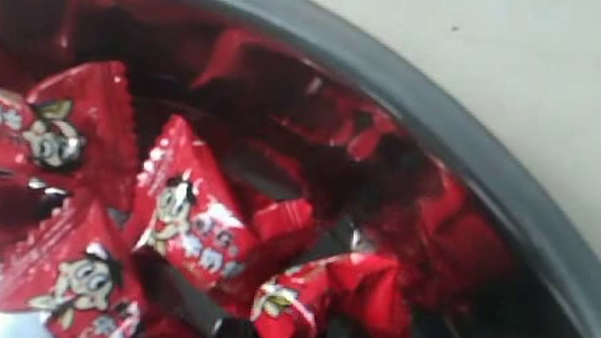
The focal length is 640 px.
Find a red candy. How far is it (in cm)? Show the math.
Pixel: (356, 286)
Edges: (255, 326), (403, 299)
Apparent size = sqrt((403 - 255)**2 + (326 - 299)**2) = 150 px
Physical size ~ 2.6 cm
Distance = focal length * physical size / apparent size = 640 * 2.6 / 150 = 11.1 cm
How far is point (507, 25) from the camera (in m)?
0.14
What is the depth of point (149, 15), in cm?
11.1
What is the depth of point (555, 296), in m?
0.09
